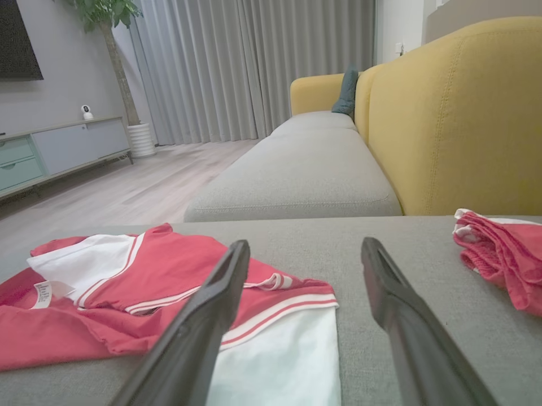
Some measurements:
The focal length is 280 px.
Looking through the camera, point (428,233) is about 0.376 m away.
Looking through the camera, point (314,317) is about 0.247 m away.
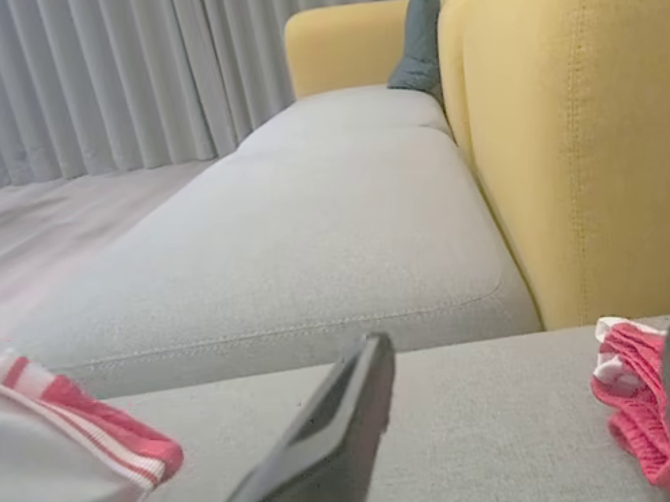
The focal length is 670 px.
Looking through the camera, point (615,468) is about 0.292 m away.
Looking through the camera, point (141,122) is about 3.990 m away.
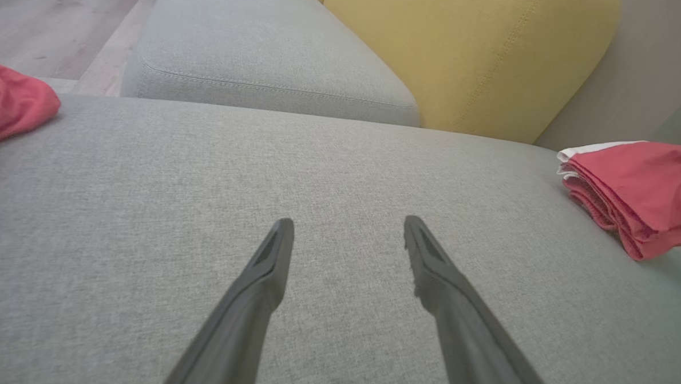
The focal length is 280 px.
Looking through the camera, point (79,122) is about 0.228 m away.
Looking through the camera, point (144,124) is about 0.250 m away.
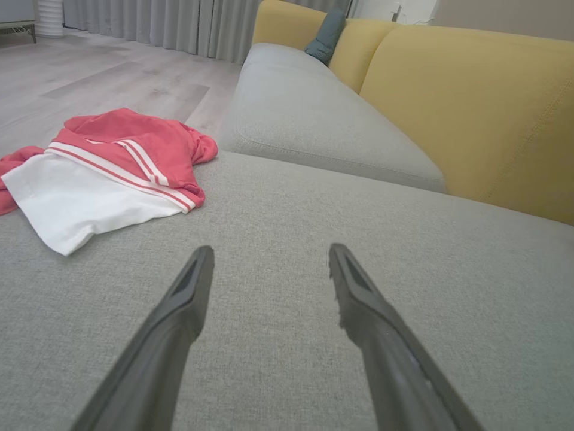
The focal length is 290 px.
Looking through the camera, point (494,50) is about 0.763 m away.
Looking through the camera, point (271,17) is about 2.487 m away.
